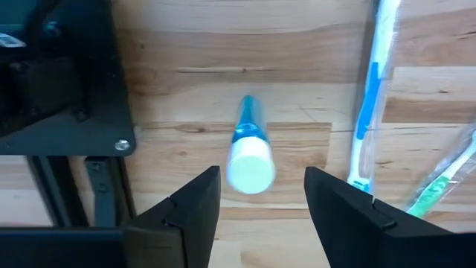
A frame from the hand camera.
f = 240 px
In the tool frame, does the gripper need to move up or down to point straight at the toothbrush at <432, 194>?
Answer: down
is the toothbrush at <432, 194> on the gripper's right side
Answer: yes
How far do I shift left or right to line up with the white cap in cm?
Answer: 0.5 to the left
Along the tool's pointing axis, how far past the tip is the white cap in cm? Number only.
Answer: 0.7
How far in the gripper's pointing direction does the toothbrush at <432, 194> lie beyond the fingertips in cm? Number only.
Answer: 8.8
